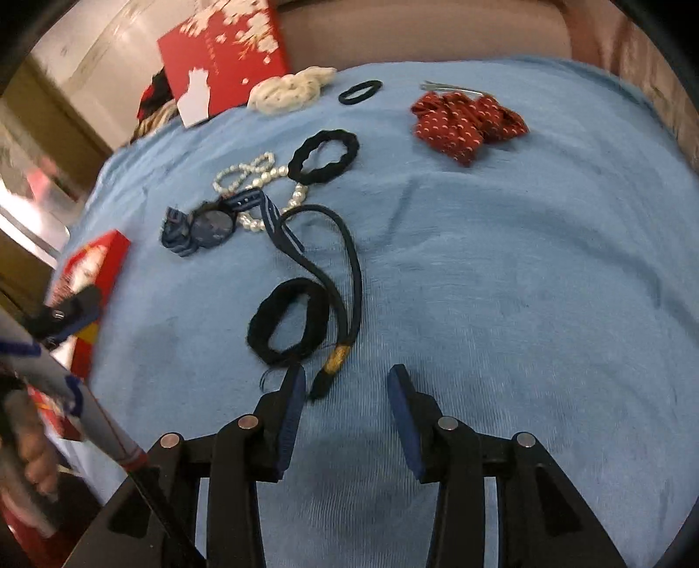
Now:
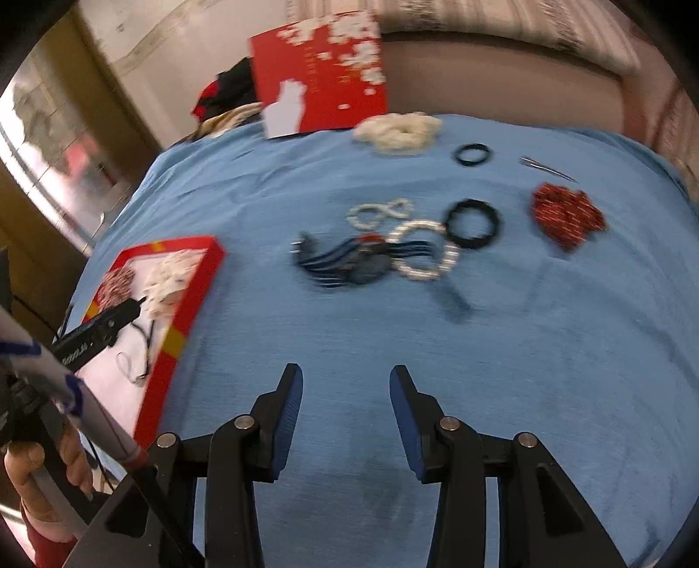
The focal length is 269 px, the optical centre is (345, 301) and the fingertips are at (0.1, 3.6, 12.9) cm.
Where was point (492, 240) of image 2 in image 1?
[346, 169]
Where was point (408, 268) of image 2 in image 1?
[250, 220]
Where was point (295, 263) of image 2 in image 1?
[162, 239]
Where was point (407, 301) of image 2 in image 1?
[244, 255]
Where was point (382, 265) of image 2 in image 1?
[221, 223]
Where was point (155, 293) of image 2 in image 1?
[75, 290]
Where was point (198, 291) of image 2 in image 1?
[105, 281]
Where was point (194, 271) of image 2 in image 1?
[101, 264]
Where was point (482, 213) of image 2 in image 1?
[339, 143]
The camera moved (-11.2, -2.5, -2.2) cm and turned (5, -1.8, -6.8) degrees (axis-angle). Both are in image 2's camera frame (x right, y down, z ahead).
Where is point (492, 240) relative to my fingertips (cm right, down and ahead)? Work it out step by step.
Match in image 1: (346, 169)
Lens distortion: too large to triangulate
Estimated depth ~ 20.5 cm
Right of the camera ~ 12.8 cm
Down from the camera ~ -5.3 cm
From the fingertips = (right, down, depth) - fingertips = (12.8, -5.3, 20.5) - (0.1, 3.6, 12.9) = (12.7, -8.9, 7.6) cm
Between the fingers? no
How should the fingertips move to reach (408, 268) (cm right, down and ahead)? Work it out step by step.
Match in image 1: (250, 220)
Lens distortion: small
Without the rotation = (250, 220) rotated by (-5, 1.8, 6.8) degrees = (270, 236)
Disparity in x = 270 - 408 = -138 px
Pixels from centre = 270 - 345 = -75 px
Depth = (focal length * move right - pixels from centre * move ahead) / disparity = (269 * (-11.2) - (-75) * (-2.2)) / (-138) = (-3012.8 - 165) / (-138) = -3177.8 / (-138) = 23.0 cm
Right of the camera ~ 5.6 cm
Down from the camera ~ -2.8 cm
From the fingertips = (right, down, depth) - fingertips = (5.6, -2.8, 23.0) - (0.1, 3.6, 12.9) = (5.5, -6.4, 10.1) cm
Between the fingers? no
